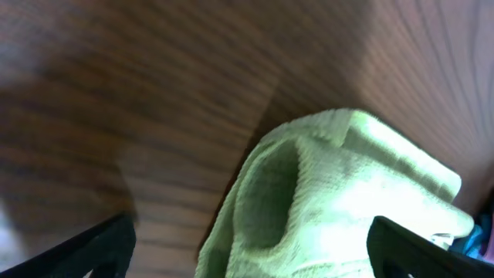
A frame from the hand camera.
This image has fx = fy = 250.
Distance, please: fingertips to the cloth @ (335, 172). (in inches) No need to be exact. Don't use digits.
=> Two inches.
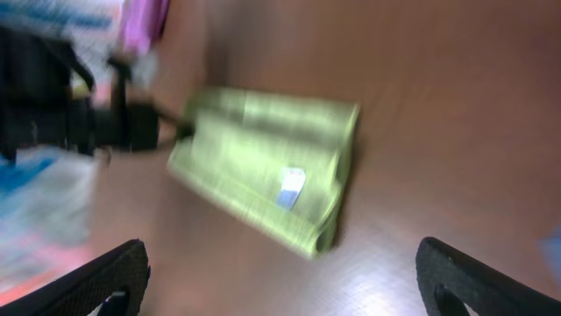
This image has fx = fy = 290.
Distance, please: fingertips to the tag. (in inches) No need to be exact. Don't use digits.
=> Six inches.
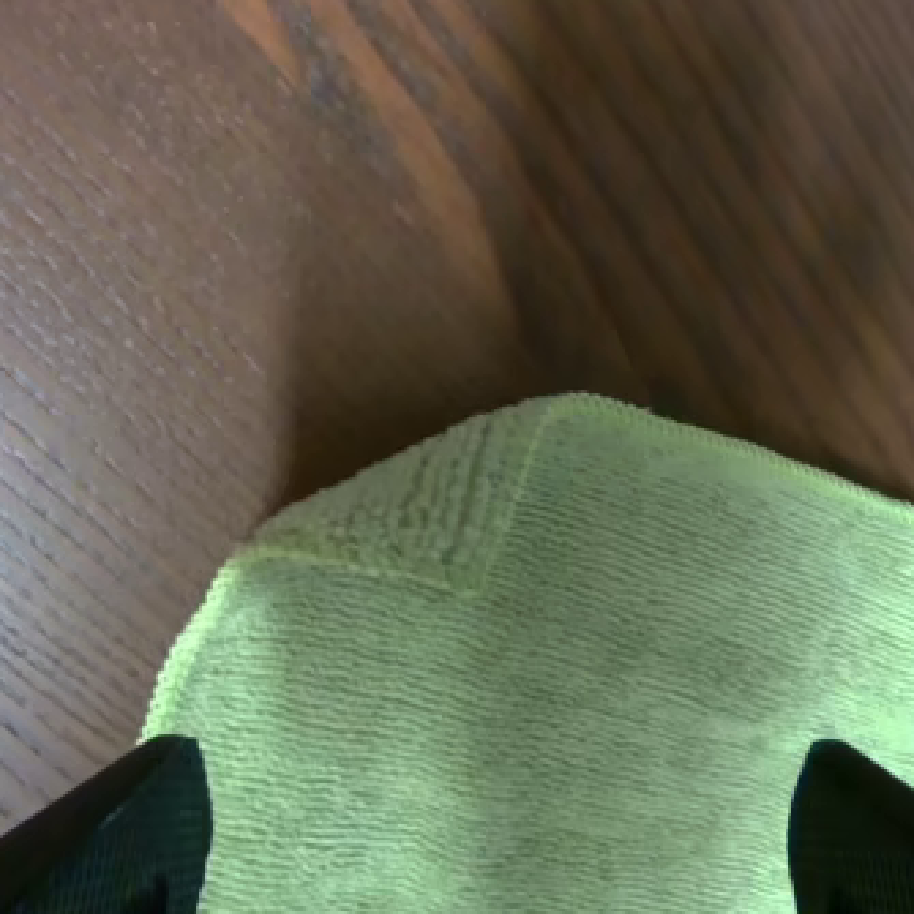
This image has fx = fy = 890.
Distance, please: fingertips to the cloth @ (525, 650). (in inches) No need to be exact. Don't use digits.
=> Four inches.
